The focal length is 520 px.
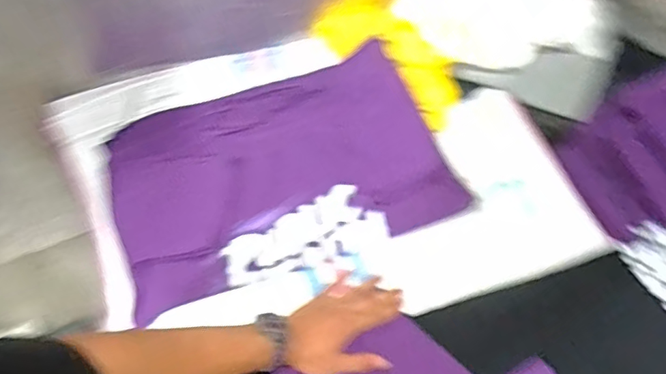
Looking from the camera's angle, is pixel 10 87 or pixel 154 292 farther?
pixel 10 87

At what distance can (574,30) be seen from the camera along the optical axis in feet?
2.67

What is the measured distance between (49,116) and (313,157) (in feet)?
1.38

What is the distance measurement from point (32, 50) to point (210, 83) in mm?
270

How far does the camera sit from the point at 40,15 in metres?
0.74

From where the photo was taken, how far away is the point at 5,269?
108.2cm

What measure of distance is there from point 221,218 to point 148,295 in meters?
0.15

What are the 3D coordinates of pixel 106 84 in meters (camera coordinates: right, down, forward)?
(-0.368, -0.165, 0.849)

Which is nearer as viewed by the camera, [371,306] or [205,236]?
[371,306]

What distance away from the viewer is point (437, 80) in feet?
2.79

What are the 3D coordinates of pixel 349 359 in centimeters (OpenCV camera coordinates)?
(2.1, 21.2, 64.3)

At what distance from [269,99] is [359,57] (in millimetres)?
175

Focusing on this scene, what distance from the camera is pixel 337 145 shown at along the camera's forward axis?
0.85 meters

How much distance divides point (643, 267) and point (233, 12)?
28.91 inches

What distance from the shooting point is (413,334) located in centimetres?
66.2

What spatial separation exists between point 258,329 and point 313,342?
0.251ft

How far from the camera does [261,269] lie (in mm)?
728

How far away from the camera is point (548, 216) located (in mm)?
748

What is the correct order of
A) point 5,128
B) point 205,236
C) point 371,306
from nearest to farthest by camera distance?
point 371,306
point 205,236
point 5,128

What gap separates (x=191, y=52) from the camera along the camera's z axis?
0.90 meters

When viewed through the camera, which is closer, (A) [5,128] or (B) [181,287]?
(B) [181,287]

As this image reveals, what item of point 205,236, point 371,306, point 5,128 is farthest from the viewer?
point 5,128

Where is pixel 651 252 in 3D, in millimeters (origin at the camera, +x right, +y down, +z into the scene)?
(421, 87, 692)
